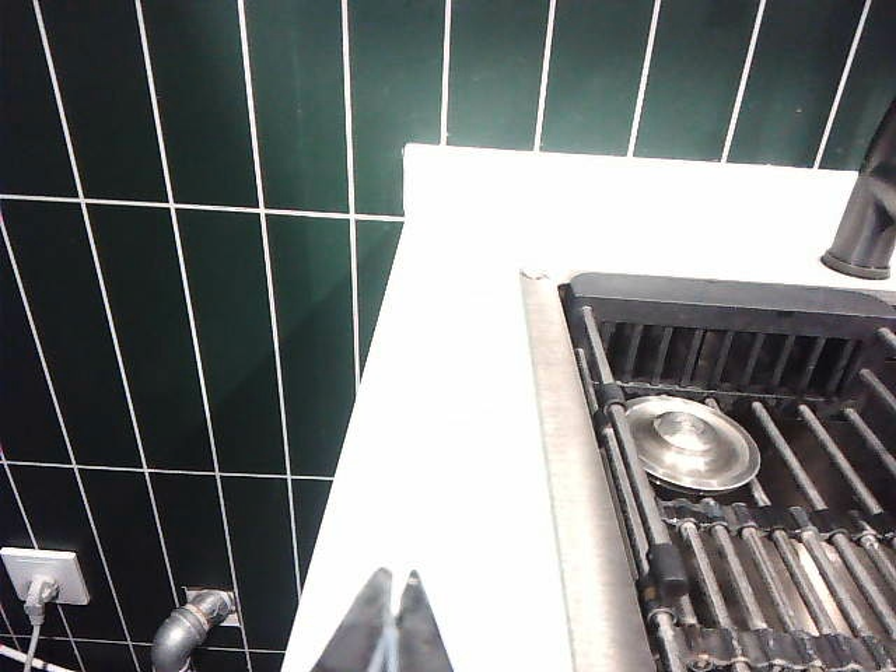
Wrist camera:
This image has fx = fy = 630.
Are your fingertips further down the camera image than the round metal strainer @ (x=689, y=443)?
yes
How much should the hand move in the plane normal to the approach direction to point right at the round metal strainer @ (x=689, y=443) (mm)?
right: 140 mm; down: 153 mm
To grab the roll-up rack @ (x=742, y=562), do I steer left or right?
right
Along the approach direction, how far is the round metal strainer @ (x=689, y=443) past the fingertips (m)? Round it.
0.23 m
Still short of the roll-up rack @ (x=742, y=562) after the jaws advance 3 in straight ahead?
yes
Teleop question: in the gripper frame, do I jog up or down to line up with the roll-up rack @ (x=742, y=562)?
down
